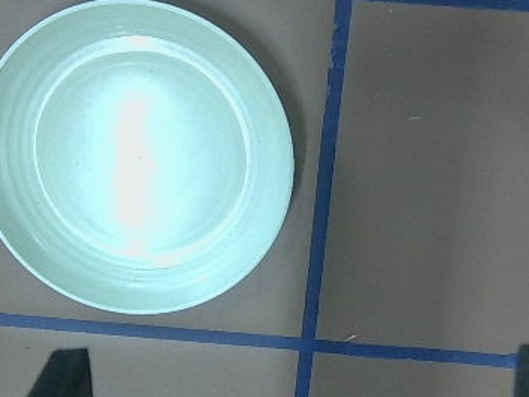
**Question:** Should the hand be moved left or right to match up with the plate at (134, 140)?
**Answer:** Left.

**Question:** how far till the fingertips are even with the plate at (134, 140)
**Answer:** 0.288 metres.

